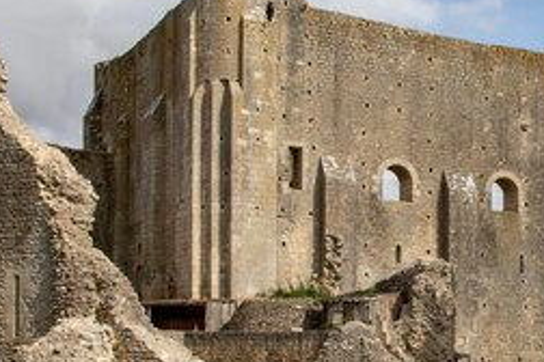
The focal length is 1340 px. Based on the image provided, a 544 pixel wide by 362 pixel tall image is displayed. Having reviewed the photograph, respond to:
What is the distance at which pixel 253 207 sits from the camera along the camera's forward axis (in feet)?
85.9

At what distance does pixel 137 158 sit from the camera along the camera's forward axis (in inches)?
1112

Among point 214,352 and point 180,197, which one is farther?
point 180,197

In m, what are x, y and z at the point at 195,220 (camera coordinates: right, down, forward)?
(-1.44, 0.75, 25.82)

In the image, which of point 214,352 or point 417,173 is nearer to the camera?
point 214,352

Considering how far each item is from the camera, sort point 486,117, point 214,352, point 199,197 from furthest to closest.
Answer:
point 486,117, point 199,197, point 214,352

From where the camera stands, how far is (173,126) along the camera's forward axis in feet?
87.6

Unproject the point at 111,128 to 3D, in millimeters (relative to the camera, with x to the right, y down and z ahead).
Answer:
(-3482, -1161, 29680)

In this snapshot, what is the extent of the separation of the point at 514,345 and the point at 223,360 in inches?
487

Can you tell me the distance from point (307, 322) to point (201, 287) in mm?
2991

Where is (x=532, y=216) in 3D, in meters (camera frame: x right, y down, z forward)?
(6.14, 0.85, 31.32)

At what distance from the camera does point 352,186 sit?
28192 millimetres

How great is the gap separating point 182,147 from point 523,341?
9747 millimetres

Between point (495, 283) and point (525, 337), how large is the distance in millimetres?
1515

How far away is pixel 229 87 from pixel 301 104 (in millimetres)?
1940

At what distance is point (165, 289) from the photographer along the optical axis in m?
26.4

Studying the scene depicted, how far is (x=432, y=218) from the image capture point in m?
29.7

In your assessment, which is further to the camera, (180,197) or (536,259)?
(536,259)

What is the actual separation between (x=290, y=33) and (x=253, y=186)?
3341 mm

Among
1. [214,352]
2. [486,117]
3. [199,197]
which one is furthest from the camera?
[486,117]

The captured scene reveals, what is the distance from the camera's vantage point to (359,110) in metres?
28.6

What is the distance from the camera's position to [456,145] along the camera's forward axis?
1188 inches

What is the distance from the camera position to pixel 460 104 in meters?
30.3
